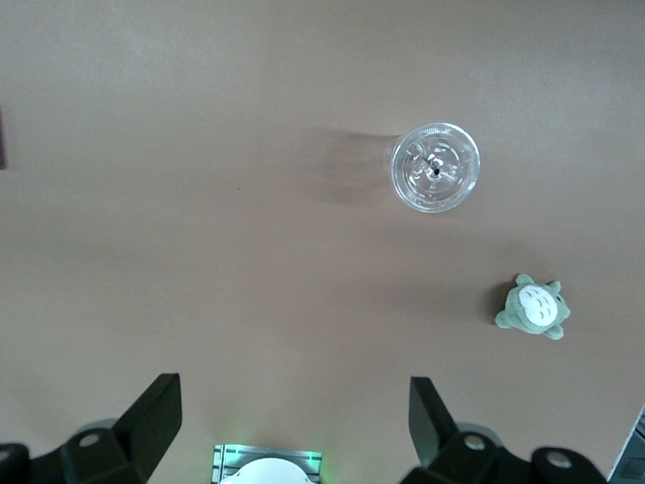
Quick check: how far is point 308,451 from point 378,102? Report lengths in millimetres. -> 614 mm
Quick check: how far is point 504,134 from the green plush toy at 533,308? Report lengths in millimetres. -> 260 mm
Quick check: how far is point 109,399 from point 499,437? Report lengths in millimetres. -> 707 mm
